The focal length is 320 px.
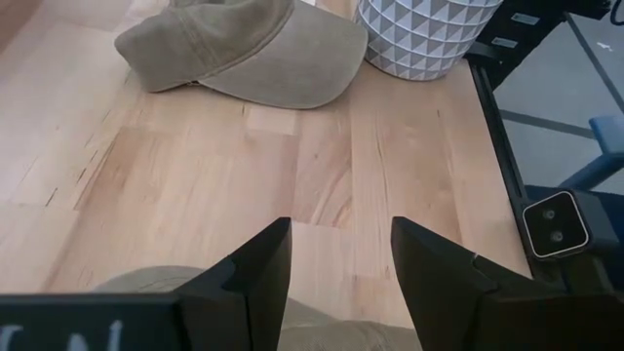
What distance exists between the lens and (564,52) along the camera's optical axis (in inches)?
80.36

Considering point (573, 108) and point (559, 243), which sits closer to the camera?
point (559, 243)

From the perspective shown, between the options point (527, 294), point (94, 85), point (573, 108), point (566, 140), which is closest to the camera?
point (527, 294)

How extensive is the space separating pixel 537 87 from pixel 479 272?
2182 mm

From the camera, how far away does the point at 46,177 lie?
0.696 ft

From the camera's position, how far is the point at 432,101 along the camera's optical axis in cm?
33.3

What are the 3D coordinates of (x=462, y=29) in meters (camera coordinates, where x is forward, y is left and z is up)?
(0.292, -0.138, 0.139)

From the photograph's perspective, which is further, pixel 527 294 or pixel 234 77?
pixel 234 77

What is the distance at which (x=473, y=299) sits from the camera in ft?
0.198

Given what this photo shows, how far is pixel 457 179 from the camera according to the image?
0.939 ft

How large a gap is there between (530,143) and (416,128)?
155.4 centimetres

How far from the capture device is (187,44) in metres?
0.244

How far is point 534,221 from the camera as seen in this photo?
24.9 centimetres

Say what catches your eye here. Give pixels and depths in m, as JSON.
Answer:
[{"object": "white patterned pot", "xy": [429, 34], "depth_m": 0.293}]

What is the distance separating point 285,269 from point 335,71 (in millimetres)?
225

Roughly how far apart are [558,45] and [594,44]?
0.353 meters

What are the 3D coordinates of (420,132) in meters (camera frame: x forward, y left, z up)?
(0.308, -0.103, 0.045)

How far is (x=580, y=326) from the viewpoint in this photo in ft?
0.128
